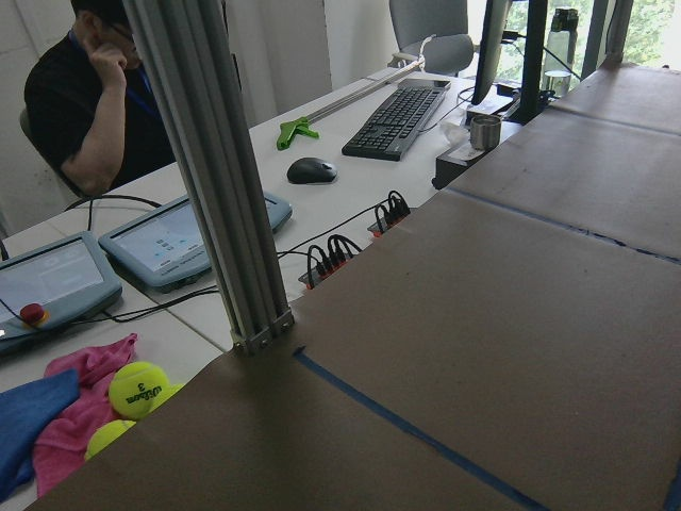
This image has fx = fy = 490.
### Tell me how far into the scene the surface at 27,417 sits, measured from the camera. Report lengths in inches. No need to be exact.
23

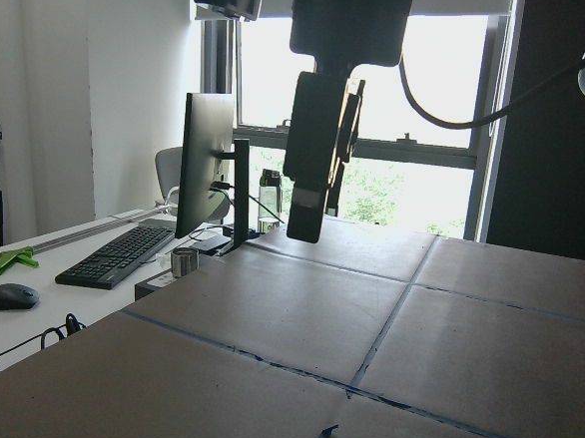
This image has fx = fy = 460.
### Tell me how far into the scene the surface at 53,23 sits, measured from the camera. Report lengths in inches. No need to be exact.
84

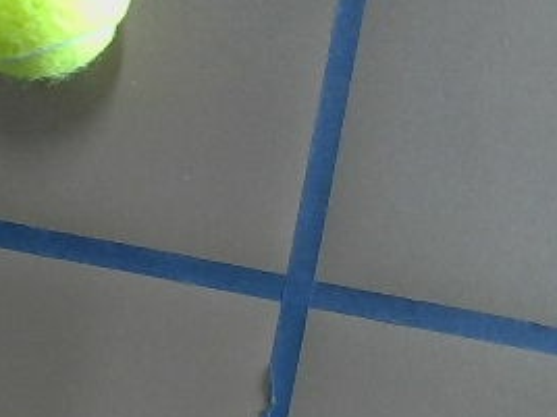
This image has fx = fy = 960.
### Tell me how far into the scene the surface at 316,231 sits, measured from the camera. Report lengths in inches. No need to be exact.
14

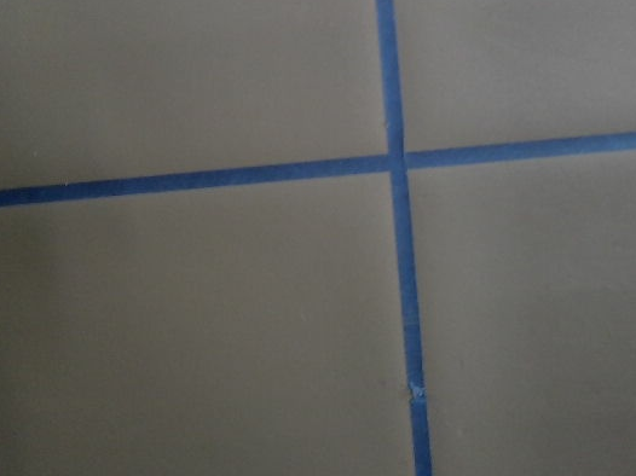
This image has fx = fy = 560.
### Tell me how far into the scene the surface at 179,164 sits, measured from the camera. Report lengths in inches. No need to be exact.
13

